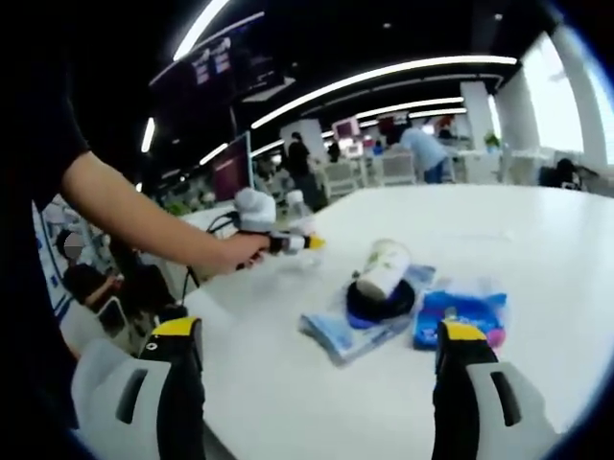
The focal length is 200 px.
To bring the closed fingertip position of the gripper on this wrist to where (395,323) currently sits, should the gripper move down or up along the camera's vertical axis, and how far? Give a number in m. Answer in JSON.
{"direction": "down", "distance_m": 0.069}

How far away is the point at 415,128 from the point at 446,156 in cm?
55.8

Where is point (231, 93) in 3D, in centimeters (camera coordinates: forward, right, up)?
(51.9, -28.6, 46.9)

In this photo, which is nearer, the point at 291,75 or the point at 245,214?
the point at 245,214

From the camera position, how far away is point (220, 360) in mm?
248

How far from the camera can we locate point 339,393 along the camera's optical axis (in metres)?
0.177

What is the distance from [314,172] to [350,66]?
92.99 inches

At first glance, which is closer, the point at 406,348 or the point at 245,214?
the point at 406,348

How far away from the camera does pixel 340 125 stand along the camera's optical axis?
10.893 ft

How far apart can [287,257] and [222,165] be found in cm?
50.1

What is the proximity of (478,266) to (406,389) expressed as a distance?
0.890 ft

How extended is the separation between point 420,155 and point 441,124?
341.0cm

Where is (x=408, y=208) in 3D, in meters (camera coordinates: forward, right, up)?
(0.680, 0.330, 0.089)

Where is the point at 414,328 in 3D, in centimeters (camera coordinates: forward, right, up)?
(21.3, 12.3, -11.9)

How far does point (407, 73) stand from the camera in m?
3.295

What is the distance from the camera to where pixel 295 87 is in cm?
348.5

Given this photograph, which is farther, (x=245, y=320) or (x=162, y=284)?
(x=162, y=284)

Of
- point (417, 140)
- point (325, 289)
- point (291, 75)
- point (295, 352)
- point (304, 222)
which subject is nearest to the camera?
point (295, 352)

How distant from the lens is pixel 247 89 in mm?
511

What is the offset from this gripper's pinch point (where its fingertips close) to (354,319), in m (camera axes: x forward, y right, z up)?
(0.146, 0.043, -0.071)

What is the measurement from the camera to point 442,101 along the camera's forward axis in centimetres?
385.5

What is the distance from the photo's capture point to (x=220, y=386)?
0.199 m

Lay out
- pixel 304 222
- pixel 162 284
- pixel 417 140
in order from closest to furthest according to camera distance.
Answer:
pixel 304 222, pixel 162 284, pixel 417 140

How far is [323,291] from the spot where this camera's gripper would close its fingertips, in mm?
250

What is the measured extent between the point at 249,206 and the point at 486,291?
1.261 feet

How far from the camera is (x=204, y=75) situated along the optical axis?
477mm

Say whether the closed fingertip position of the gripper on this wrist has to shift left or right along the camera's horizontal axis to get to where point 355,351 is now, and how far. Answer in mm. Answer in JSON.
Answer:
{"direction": "right", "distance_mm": 37}
